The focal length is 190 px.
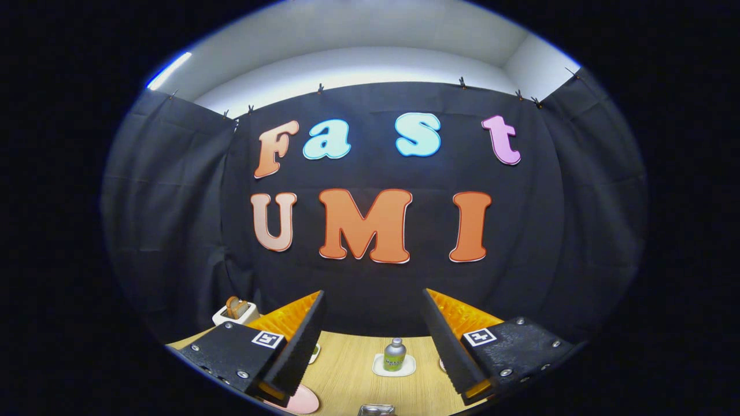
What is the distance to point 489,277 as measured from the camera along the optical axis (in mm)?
607

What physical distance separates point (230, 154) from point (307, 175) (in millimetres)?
669

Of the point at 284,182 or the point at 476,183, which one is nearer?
the point at 476,183

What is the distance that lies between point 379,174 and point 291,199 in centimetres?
39.9

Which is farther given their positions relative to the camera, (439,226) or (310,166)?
(310,166)

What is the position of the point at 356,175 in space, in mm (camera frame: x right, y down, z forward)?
(-71, -174, 707)

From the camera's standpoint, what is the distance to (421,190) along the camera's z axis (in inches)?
25.81

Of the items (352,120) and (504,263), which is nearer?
(504,263)

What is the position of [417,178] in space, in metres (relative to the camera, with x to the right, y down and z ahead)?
(0.154, -0.155, 0.659)

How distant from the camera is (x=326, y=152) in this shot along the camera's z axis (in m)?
0.73

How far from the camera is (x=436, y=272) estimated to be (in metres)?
0.65

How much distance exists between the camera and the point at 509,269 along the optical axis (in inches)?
23.13

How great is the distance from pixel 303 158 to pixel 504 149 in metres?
0.85

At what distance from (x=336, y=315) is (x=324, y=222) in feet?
1.60

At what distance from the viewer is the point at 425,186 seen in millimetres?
652

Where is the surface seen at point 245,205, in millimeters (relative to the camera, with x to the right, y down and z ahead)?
(-683, -59, 836)

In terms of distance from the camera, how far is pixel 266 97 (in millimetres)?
915

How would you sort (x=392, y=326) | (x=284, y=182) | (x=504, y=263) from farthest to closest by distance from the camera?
(x=284, y=182), (x=392, y=326), (x=504, y=263)

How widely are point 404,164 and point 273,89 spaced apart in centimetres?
120.5

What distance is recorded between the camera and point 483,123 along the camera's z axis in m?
0.60

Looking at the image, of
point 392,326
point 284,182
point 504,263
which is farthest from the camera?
point 284,182

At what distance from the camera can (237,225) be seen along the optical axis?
0.83m

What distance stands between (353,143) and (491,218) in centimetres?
63.0
